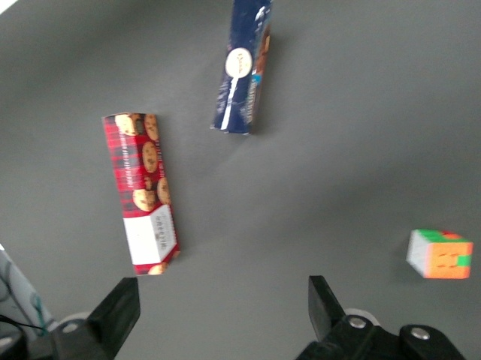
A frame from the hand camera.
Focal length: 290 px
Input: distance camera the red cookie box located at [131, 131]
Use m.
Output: It's 0.40 meters away.
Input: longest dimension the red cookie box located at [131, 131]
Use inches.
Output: My estimate is 9 inches.
